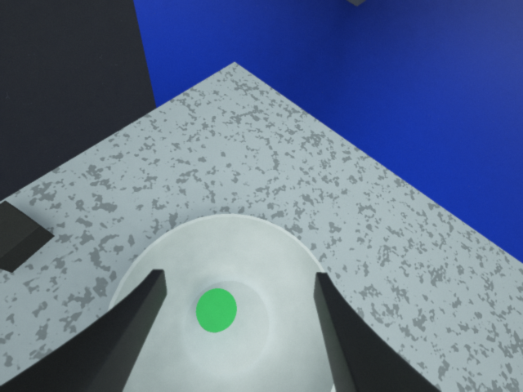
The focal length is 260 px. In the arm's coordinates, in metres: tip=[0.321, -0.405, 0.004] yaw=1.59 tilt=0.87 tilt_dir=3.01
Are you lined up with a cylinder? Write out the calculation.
Cylinder: at (216, 310)
Spot straight below the gripper: (226, 304)
Error right in the picture ~ -0.008 m
Error up in the picture ~ -0.005 m
Picture right, in the arm's axes = (cos(yaw), sin(yaw)) = (cos(1.59), sin(1.59)) = (-0.019, 1.000)
Picture up, in the arm's axes = (-sin(yaw), cos(yaw)) = (-1.000, -0.019)
Move = error right * picture right + error up * picture up = -0.008 * (-0.019, 1.000) + (-0.005) * (-1.000, -0.019) = (0.005, -0.008) m
Goal = tip + move = (0.321, -0.405) + (0.005, -0.008) = (0.326, -0.413) m
Length of the move = sqrt(0.005**2 + (-0.008)**2) = 0.009 m
Lined up (within 0.02 m)? 0.009 < 0.02, so yes
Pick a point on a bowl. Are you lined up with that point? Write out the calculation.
Bowl: at (262, 324)
Spot straight below the gripper: (226, 304)
Error right in the picture ~ 0.037 m
Error up in the picture ~ -0.014 m
Picture right, in the arm's axes = (cos(yaw), sin(yaw)) = (cos(1.59), sin(1.59)) = (-0.019, 1.000)
Picture up, in the arm's axes = (-sin(yaw), cos(yaw)) = (-1.000, -0.019)
Move = error right * picture right + error up * picture up = 0.037 * (-0.019, 1.000) + (-0.014) * (-1.000, -0.019) = (0.013, 0.037) m
Goal = tip + move = (0.321, -0.405) + (0.013, 0.037) = (0.334, -0.368) m
Length of the move = sqrt(0.013**2 + 0.037**2) = 0.039 m
Lined up (within 0.02 m)? 0.039 >= 0.02, so no
